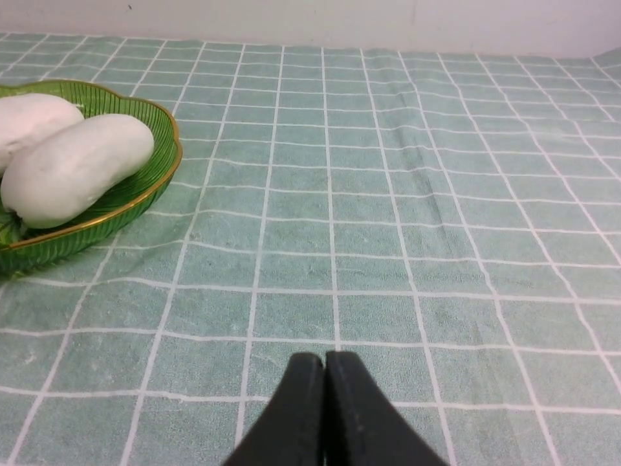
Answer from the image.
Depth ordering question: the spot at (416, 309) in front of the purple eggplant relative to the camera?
I can't spot any purple eggplant.
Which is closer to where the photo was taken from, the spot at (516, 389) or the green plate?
The spot at (516, 389), it seems.
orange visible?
No.
